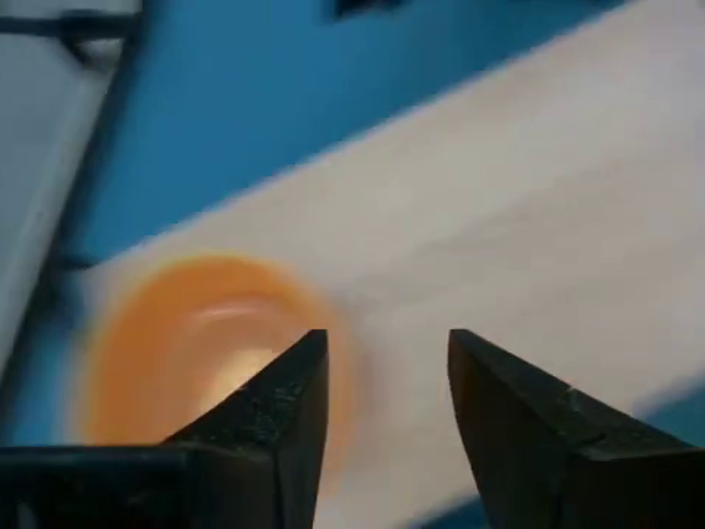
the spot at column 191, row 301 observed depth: 262 mm
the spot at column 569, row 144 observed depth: 263 mm
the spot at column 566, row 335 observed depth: 242 mm
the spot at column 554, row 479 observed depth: 63 mm
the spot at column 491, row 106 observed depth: 272 mm
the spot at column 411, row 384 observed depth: 244 mm
